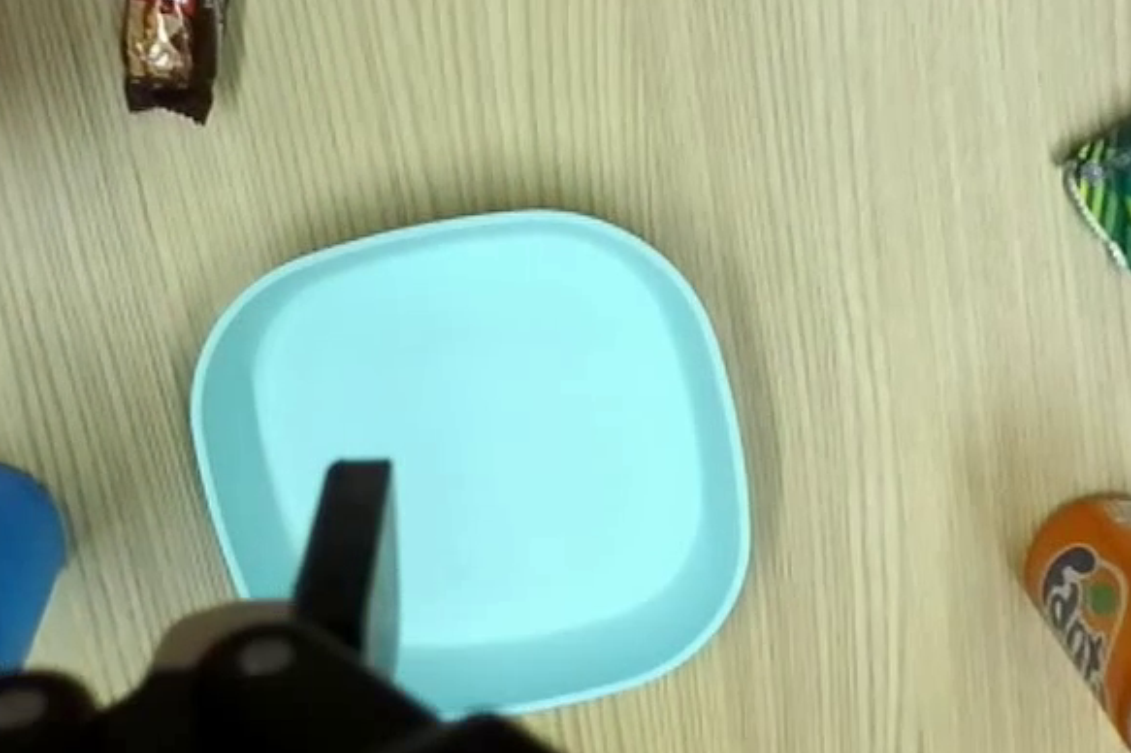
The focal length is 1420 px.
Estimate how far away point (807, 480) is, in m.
0.52
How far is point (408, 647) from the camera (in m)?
0.55
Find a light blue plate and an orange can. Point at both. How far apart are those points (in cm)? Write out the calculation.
Light blue plate: pixel (485, 352), depth: about 50.7 cm
Orange can: pixel (1089, 561), depth: about 48.6 cm
Difference in the image plane: about 21.9 cm
Depth difference = 50.7 - 48.6 = 2.1 cm
Distance = sqrt(difference in the image plane^2 + depth difference^2) = sqrt(21.9^2 + 2.1^2) = 22.0 cm
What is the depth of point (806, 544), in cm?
53.2
